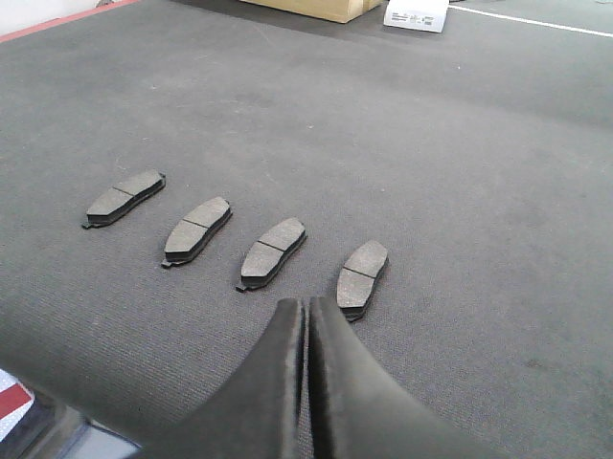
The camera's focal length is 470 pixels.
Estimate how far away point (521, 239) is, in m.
0.528
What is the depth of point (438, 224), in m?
0.540
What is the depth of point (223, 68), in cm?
87.3
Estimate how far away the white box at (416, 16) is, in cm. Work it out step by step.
True size ~ 14.1 cm
Edge pixels: (385, 16), (445, 16)
Apparent size = 445 - 385 = 60 px
Distance from the camera = focal length * true size / apparent size = 470 * 14.1 / 60 = 110.5 cm
